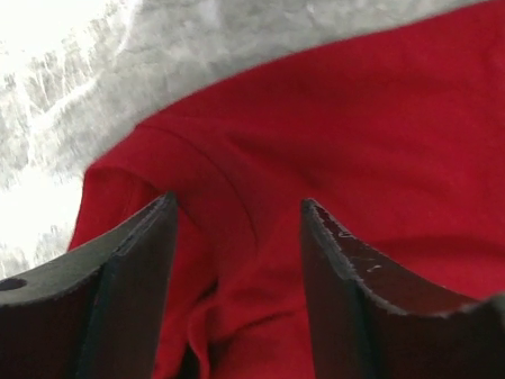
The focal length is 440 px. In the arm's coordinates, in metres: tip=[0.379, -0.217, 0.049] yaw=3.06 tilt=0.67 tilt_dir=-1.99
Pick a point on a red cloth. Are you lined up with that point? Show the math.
Red cloth: at (452, 134)
Where the gripper would land if lowered straight down: (226, 187)
Offset right in the picture ≈ 0.102 m
Offset up in the picture ≈ 0.015 m
Picture right, in the arm's axes = (cos(yaw), sin(yaw)) = (cos(3.06), sin(3.06)) = (-0.997, 0.082)
Picture up, in the arm's axes = (-sin(yaw), cos(yaw)) = (-0.082, -0.997)
Move = offset right × picture right + offset up × picture up = 0.102 × (-0.997, 0.082) + 0.015 × (-0.082, -0.997) = (-0.103, -0.007) m
Goal = tip + move = (0.379, -0.217) + (-0.103, -0.007) = (0.276, -0.224) m
Distance to move = √((-0.103)² + (-0.007)²) = 0.103 m
Lined up (within 0.02 m)? 0.103 ≥ 0.02, so no
